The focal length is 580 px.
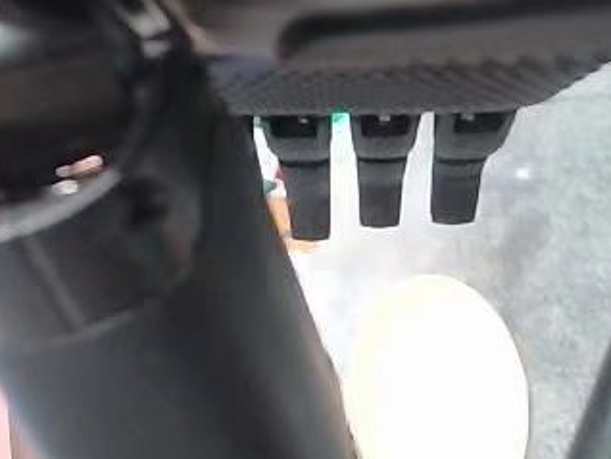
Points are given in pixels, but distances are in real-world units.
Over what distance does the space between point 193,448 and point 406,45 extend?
0.150ft

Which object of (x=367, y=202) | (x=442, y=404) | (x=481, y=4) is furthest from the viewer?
(x=442, y=404)

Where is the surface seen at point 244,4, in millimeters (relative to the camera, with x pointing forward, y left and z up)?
(50, 5, 19)

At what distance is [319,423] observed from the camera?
0.233 feet

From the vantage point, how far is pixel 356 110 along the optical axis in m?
0.079

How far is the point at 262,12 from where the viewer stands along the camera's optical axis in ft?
0.165

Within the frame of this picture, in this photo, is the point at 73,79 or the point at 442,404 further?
the point at 442,404

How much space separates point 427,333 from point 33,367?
0.375m

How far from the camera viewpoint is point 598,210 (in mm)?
326

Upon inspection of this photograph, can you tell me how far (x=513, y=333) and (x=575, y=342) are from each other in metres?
0.044

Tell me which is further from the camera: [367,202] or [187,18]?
[367,202]

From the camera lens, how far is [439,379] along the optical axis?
0.391 m

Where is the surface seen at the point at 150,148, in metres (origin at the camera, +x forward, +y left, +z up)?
(0.050, 0.013, 0.007)

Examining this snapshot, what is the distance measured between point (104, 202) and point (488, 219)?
376 mm

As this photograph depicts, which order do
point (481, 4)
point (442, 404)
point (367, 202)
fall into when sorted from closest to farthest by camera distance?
point (481, 4), point (367, 202), point (442, 404)

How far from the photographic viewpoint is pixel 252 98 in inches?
2.86

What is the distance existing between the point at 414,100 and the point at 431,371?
35.0cm

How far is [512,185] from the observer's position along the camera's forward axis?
38.4 centimetres

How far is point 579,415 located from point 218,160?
1.033 feet

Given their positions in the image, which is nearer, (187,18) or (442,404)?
(187,18)

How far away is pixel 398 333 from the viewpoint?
0.427 m

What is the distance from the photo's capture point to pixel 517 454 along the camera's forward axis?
1.062 ft

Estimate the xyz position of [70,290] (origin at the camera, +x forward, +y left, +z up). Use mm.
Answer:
(49, 20, -5)
